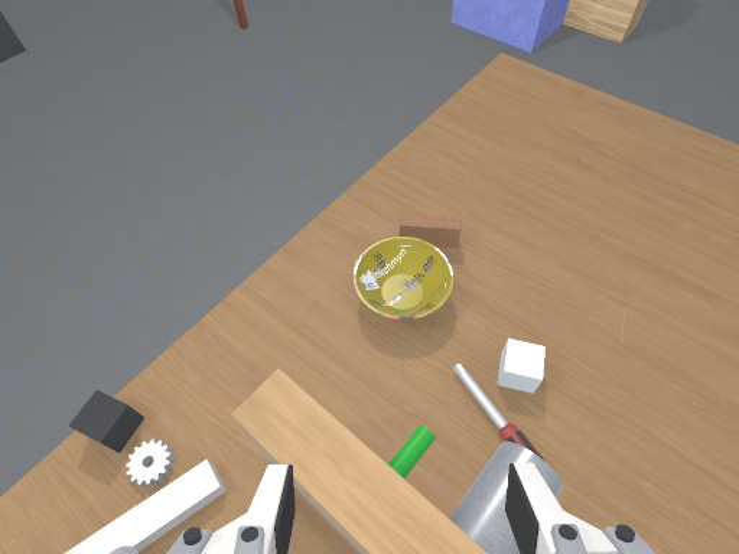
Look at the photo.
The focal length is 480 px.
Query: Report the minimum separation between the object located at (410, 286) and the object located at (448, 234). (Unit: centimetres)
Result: 1.6 cm.
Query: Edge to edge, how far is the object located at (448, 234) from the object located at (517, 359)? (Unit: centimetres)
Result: 13.8 cm.
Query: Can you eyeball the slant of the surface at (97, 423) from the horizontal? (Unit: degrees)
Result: 0°.
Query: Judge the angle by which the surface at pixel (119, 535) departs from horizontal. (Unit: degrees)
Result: 0°.
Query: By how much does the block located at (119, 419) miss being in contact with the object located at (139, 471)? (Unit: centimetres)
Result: 1.5 cm.
